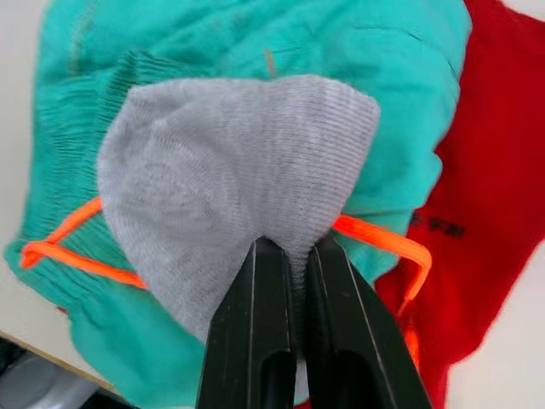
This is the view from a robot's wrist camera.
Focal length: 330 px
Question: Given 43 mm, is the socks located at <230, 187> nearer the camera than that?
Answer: no

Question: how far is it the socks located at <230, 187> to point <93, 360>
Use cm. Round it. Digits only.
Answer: 10

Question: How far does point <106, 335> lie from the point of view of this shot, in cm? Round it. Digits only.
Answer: 14

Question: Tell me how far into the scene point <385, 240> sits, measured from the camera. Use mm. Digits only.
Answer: 90

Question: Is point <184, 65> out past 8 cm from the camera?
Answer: yes

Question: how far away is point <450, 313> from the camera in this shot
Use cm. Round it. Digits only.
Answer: 14

